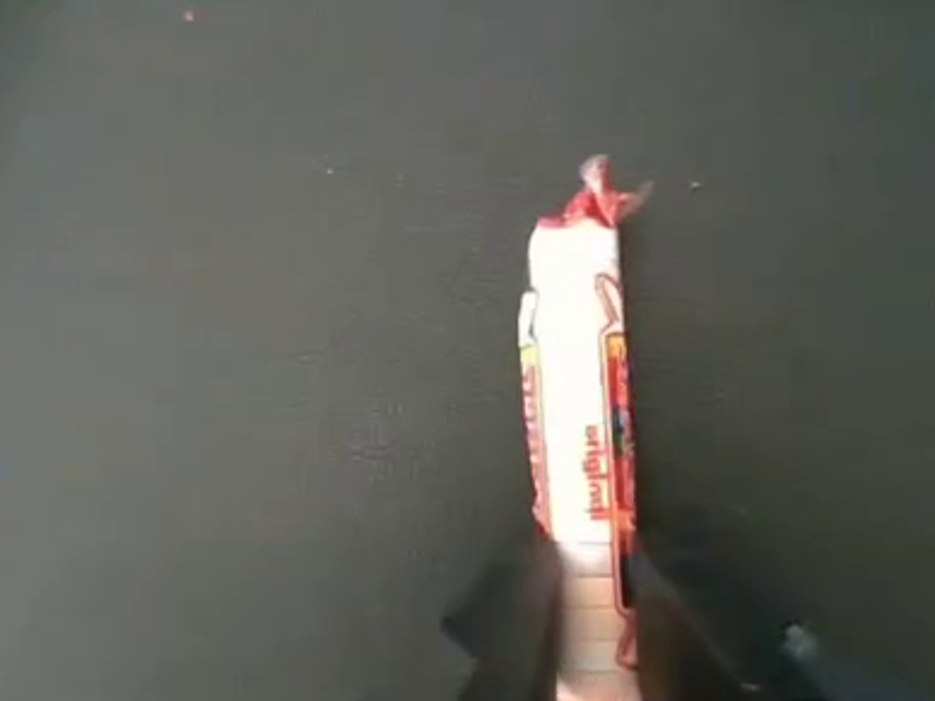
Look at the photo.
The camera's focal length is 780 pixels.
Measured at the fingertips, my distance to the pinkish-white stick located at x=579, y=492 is 1.8 cm.
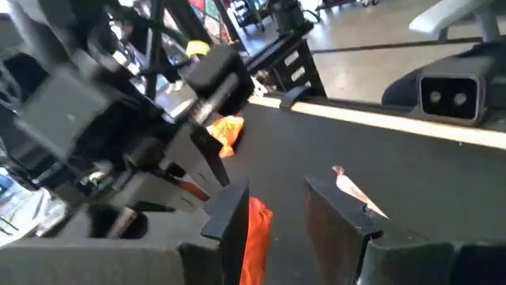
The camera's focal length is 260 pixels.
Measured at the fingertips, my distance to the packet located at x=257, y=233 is 4.3 cm.
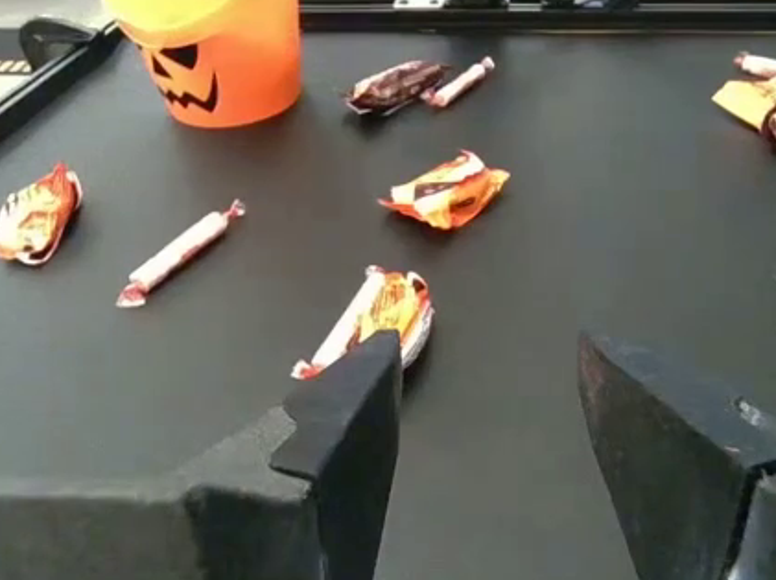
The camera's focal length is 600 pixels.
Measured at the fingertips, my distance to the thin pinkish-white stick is 28.0 cm.
